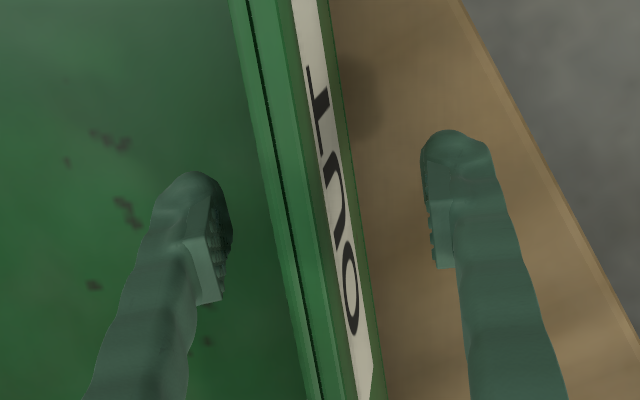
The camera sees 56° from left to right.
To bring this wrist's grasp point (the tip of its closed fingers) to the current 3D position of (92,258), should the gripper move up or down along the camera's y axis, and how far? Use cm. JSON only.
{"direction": "down", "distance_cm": 2.5}

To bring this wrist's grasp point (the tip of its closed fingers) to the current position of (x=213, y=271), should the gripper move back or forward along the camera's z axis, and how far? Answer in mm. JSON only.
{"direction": "back", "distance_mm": 31}

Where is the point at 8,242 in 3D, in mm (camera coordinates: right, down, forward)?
(-126, 17, 243)

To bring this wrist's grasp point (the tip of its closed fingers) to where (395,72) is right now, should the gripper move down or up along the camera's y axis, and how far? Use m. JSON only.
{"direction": "up", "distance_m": 0.041}

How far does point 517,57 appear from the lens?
3.264ft

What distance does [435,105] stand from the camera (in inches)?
7.98

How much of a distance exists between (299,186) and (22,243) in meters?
0.17

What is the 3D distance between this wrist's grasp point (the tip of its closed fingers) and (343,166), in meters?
0.02

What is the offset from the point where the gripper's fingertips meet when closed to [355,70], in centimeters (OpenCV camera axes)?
(1.1, -4.2, 3.0)

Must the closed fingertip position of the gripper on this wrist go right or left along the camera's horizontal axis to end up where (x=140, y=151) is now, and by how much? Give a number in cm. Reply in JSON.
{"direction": "left", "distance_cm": 6.7}

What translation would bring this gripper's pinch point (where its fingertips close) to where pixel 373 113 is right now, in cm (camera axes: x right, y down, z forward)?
(1.7, -2.8, 3.3)

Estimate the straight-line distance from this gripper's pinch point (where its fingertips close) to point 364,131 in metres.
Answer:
0.04

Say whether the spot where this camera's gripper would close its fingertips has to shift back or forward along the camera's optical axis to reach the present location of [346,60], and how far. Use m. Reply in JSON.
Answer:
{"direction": "forward", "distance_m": 0.029}

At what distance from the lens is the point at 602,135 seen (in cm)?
101.5

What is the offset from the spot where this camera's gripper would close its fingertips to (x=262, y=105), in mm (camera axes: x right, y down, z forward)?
(-12, -15, -64)

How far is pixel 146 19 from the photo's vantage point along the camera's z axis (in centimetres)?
20.4

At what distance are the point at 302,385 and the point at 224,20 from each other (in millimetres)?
144

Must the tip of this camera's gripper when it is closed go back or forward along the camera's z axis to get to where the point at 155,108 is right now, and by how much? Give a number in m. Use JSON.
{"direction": "forward", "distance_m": 0.041}

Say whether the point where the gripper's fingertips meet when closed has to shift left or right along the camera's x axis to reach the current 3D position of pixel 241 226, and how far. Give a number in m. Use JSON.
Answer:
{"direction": "left", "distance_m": 0.030}
